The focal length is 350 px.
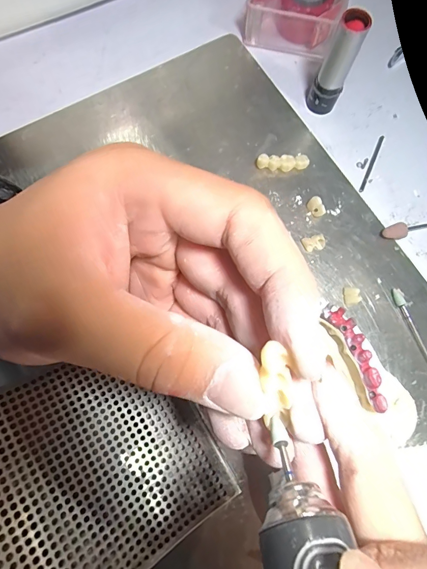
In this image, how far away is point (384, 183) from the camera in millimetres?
218

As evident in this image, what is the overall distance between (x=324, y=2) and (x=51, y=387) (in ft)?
0.92

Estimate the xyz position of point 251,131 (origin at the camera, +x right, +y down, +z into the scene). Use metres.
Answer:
(0.025, -0.100, 0.222)

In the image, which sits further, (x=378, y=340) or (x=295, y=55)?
(x=295, y=55)

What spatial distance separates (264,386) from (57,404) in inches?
4.58

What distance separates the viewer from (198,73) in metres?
0.23

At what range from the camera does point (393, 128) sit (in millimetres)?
227

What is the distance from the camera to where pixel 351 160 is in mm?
222

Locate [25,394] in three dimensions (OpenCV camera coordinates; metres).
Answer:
(-0.086, 0.050, 0.159)

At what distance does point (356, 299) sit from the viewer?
0.20 meters

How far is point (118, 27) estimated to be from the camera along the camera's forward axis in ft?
0.80

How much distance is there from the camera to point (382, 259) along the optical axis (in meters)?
0.20

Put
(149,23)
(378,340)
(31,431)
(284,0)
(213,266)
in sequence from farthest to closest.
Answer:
(149,23)
(284,0)
(378,340)
(31,431)
(213,266)

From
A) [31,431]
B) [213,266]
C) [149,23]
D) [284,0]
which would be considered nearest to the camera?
[213,266]

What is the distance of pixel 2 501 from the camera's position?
0.449ft

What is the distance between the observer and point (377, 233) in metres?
0.21

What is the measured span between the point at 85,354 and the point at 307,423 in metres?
0.06

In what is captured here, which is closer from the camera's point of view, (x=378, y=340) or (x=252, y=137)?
(x=378, y=340)

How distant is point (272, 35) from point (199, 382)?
0.851 feet

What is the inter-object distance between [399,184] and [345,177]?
0.113 ft

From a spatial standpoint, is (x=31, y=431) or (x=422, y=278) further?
(x=422, y=278)

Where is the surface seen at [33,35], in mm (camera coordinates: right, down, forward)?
(-129, -179, 241)

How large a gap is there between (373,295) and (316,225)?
53 millimetres
